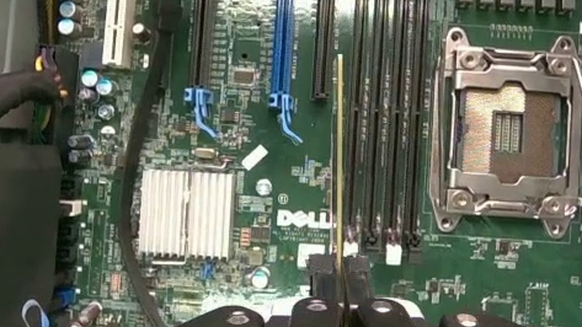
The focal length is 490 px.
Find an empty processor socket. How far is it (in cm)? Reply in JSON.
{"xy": [510, 129], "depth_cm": 24.4}
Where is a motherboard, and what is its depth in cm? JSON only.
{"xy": [228, 87], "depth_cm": 24.7}
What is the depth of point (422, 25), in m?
0.246
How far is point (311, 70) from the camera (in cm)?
24.7
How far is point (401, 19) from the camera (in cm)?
24.6
